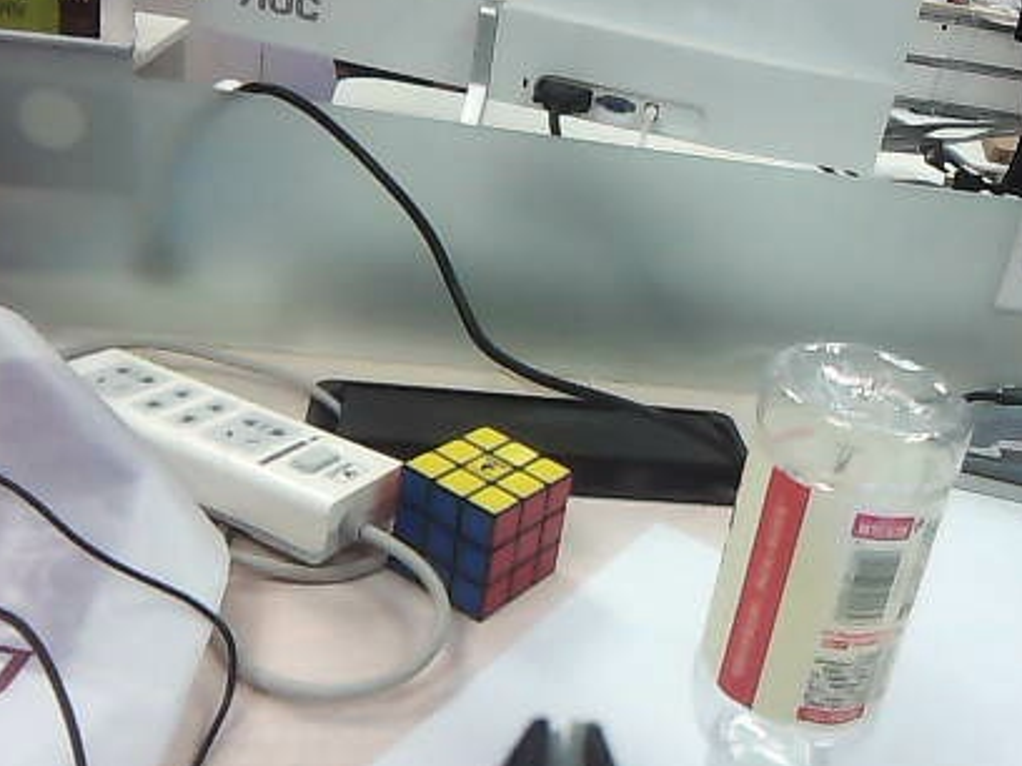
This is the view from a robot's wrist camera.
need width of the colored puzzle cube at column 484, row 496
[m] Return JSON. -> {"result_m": 0.070}
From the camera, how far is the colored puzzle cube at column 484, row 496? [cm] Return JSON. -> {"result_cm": 50.9}
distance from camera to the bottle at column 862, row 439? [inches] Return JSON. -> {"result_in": 12.9}
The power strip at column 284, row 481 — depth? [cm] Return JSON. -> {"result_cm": 51.7}
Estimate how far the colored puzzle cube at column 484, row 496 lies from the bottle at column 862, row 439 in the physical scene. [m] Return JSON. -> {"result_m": 0.234}
